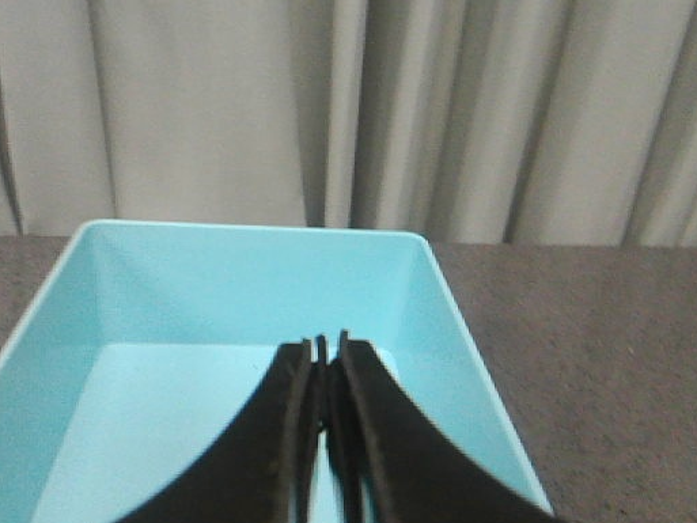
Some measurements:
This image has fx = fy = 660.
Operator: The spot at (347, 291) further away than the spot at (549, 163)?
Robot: no
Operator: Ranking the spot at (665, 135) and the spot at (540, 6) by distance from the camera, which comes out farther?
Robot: The spot at (665, 135), it's more distant.
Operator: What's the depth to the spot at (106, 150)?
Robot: Roughly 61.2 cm.
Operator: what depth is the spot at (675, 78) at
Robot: It's 66.8 cm away.
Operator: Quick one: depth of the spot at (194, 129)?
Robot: Maybe 60.7 cm.
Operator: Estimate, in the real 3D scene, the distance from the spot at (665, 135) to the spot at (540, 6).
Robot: The distance is about 21.2 cm.
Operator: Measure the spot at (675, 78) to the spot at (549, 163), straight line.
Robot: Around 14.2 cm, point to point.
